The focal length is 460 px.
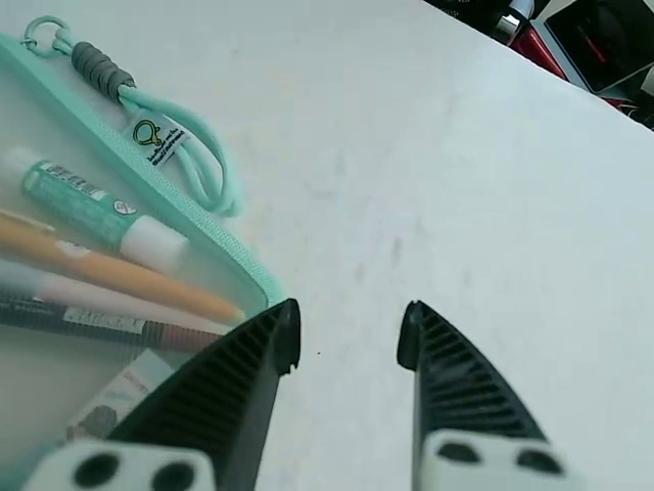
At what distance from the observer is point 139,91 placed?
261mm

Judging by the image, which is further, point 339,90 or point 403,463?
point 339,90

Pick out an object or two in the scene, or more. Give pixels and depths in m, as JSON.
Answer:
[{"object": "stationery", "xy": [102, 324], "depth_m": 0.198}]

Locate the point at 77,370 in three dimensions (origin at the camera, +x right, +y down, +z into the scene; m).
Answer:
(-0.106, 0.051, 0.188)

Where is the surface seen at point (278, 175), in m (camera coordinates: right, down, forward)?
(-0.036, -0.042, 0.273)

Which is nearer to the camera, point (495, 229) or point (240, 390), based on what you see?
point (240, 390)

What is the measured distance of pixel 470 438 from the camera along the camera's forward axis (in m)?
0.081

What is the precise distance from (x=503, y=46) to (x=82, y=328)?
16.40 inches

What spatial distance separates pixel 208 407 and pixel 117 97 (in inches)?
8.86

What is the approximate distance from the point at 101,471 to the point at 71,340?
0.144m

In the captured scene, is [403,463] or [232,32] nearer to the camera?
[403,463]

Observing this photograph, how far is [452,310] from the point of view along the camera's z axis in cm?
26.7

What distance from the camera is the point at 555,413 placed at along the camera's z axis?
0.841ft

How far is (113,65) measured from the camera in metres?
0.263

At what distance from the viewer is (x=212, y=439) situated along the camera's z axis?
8.3 cm

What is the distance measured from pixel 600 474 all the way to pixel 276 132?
10.52 inches

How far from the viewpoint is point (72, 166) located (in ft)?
0.760

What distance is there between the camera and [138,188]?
0.238 metres
